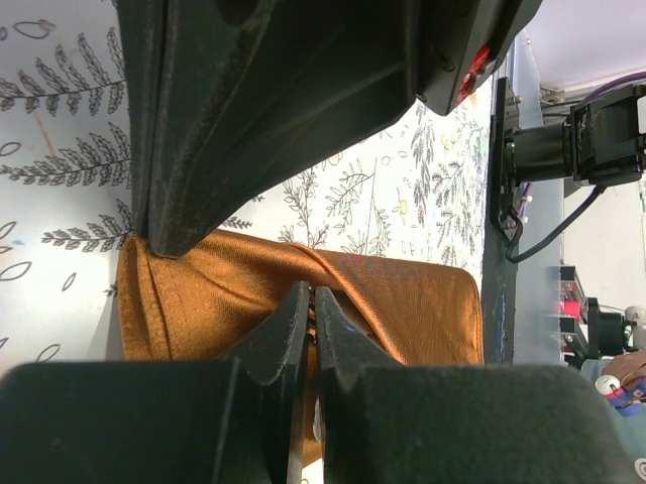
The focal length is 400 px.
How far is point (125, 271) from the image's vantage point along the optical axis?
0.366 feet

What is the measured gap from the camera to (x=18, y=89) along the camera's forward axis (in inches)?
3.76

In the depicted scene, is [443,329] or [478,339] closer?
[443,329]

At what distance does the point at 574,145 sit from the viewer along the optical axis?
41.1 centimetres

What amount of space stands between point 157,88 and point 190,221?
0.04 metres

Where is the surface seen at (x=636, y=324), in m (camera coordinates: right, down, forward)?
(0.783, 0.191, 0.952)

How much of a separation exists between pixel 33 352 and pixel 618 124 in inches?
18.24

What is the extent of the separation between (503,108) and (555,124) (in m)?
0.06

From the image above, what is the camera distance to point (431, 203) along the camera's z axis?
29.0 cm

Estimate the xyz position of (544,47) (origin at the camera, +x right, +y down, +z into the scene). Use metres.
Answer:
(0.380, -0.327, 0.647)

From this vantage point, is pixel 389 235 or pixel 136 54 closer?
pixel 136 54

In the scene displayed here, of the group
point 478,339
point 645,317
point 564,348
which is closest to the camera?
point 478,339

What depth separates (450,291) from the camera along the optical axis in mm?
286

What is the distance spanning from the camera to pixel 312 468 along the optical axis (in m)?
0.17

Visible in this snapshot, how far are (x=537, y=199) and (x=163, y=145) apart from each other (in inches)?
26.46

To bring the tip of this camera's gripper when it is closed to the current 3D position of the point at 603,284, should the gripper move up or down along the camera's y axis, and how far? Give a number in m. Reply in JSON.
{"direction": "down", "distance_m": 0.187}

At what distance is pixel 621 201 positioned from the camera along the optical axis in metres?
2.18

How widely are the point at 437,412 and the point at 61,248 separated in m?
0.10

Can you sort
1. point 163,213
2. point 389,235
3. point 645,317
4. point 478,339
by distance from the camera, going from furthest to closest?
point 645,317
point 478,339
point 389,235
point 163,213

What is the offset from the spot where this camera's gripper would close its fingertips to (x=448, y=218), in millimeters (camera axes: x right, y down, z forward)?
(108, -40, 166)

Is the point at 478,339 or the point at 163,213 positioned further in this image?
the point at 478,339

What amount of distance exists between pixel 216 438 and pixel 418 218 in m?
0.25

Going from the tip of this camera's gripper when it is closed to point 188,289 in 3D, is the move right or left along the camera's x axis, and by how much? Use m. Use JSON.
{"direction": "left", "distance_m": 0.037}

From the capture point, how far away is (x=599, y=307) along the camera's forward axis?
1.00m

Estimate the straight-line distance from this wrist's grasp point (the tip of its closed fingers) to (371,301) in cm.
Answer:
5.5

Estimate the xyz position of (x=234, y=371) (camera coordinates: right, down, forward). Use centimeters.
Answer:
(-0.8, 1.2, 3.8)

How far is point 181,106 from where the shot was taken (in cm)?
7.2
